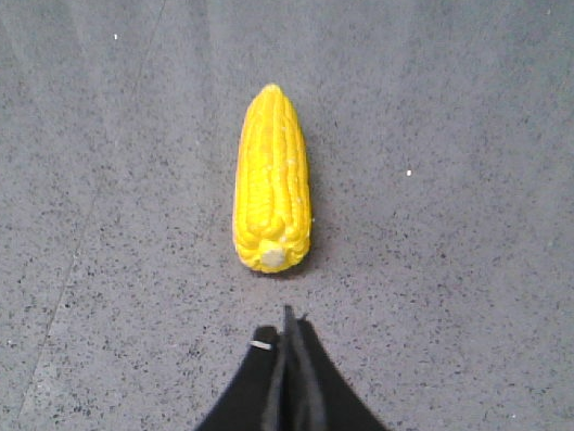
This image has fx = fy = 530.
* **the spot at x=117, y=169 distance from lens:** 15 in
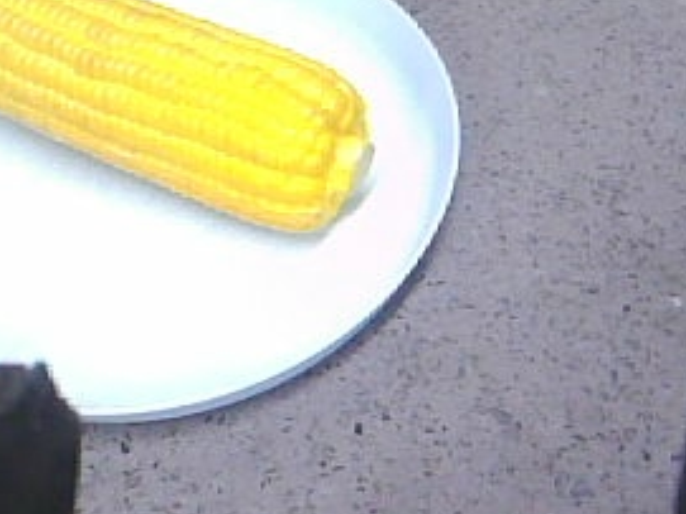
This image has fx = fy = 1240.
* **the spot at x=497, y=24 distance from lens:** 16 in
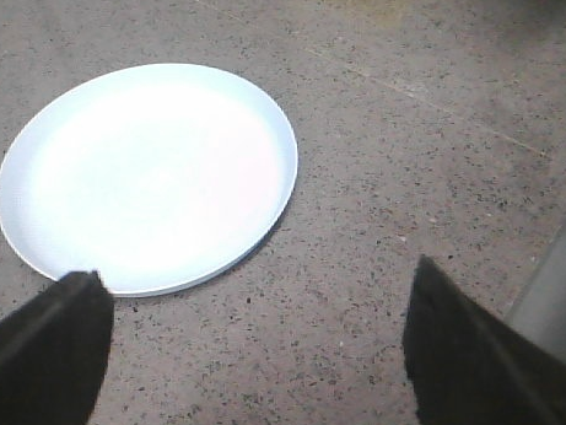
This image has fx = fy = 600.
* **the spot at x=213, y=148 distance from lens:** 16 in
